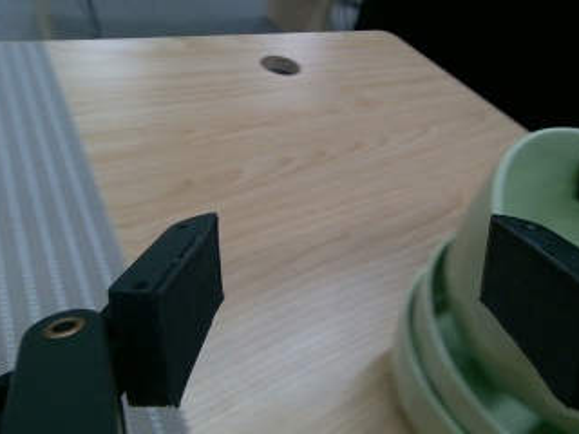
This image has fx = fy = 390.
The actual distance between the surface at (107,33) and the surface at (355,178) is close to 1785 mm.
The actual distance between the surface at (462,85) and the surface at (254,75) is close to 297 mm.
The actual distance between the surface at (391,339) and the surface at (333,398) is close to 56 mm.
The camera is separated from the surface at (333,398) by 217 mm.
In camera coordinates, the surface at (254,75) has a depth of 450 mm.
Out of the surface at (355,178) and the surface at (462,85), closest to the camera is the surface at (355,178).
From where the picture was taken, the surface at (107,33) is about 1739 mm away.
